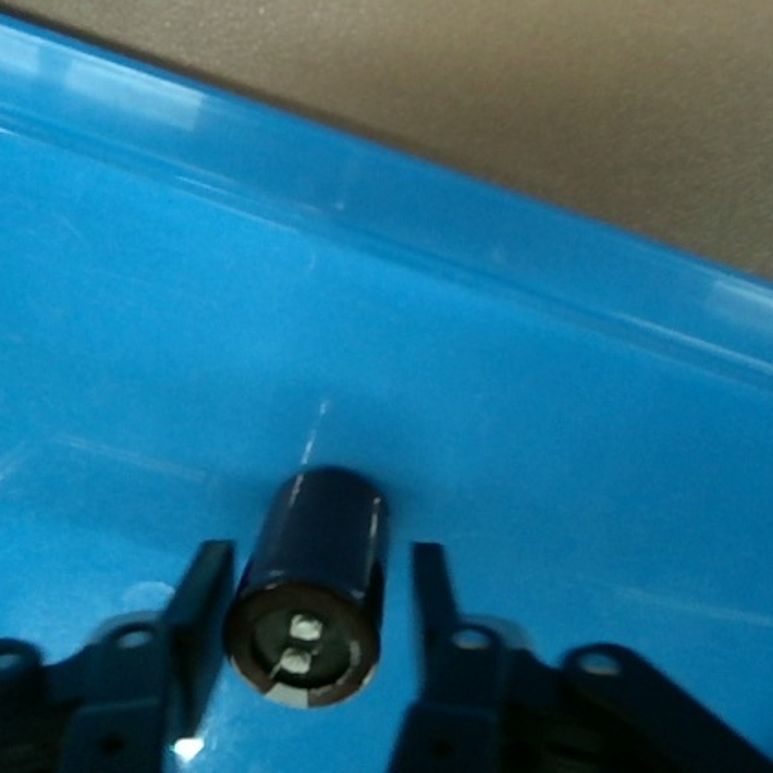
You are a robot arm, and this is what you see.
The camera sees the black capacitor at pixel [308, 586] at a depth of 0.13 m.
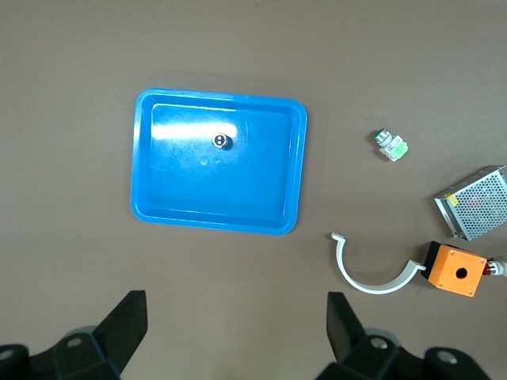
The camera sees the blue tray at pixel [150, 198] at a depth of 0.64 m.
